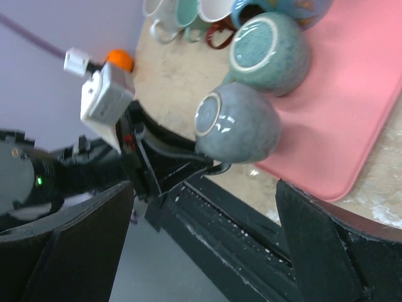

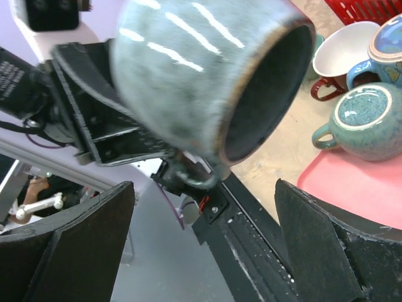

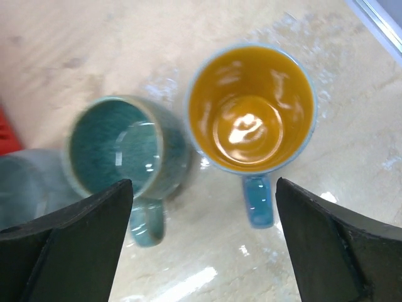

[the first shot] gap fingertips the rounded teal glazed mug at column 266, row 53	22.6 cm
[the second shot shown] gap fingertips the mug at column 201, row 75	7.4 cm
